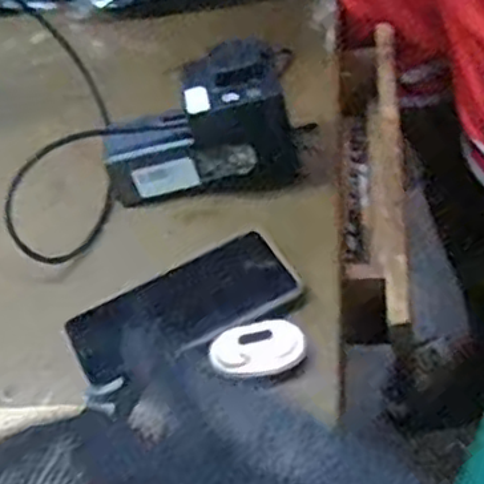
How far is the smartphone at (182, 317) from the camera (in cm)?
61.4
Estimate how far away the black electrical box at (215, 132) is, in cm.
67.3
